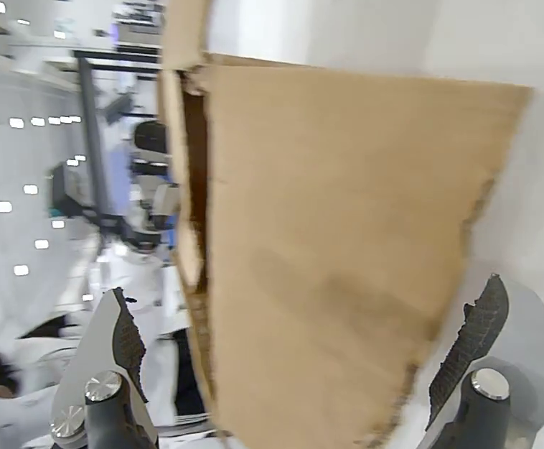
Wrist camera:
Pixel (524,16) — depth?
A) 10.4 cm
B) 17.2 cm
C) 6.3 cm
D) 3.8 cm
B) 17.2 cm
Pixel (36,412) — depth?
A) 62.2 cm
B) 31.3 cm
A) 62.2 cm
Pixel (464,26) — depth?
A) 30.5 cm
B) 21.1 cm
B) 21.1 cm
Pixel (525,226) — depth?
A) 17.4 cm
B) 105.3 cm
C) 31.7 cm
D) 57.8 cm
A) 17.4 cm
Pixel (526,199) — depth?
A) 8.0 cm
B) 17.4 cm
B) 17.4 cm
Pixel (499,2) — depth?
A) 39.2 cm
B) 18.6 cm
B) 18.6 cm
